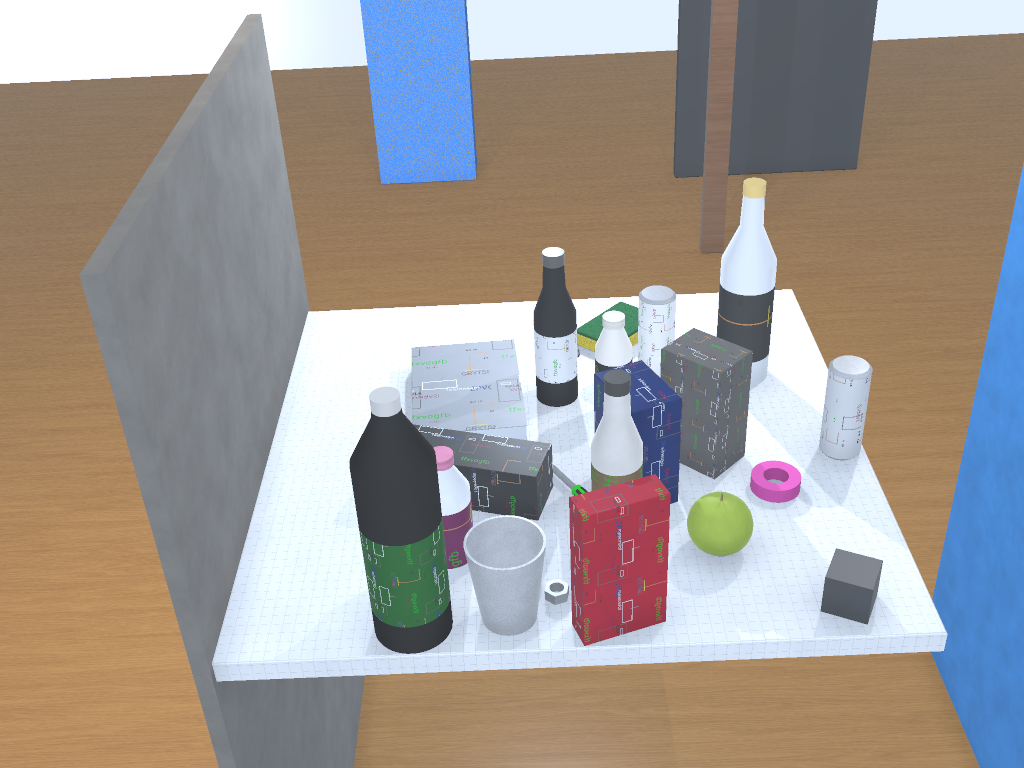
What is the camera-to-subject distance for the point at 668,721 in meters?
2.21

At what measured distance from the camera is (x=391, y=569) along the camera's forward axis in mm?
1192

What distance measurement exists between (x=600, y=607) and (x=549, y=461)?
0.27 metres

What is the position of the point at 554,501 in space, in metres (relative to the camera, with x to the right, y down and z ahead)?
(0.054, 0.150, 1.467)

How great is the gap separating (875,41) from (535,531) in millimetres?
5054

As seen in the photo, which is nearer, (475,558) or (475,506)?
(475,558)

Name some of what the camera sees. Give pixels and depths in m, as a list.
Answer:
- bottle (555, 335): 1.580 m
- box (619, 558): 1.204 m

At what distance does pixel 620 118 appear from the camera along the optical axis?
16.130 feet

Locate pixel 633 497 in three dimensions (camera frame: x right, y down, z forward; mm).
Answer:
(124, 116, 1178)

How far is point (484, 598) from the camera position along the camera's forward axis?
1247 millimetres

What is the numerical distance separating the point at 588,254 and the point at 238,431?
2.56m

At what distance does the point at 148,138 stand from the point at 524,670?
3.50m

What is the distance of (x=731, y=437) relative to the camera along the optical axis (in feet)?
4.86

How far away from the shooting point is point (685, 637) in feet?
4.13

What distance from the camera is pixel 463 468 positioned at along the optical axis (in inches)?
56.09

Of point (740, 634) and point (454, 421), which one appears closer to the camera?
point (740, 634)

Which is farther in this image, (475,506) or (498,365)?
(498,365)

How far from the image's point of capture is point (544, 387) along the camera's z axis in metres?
1.63
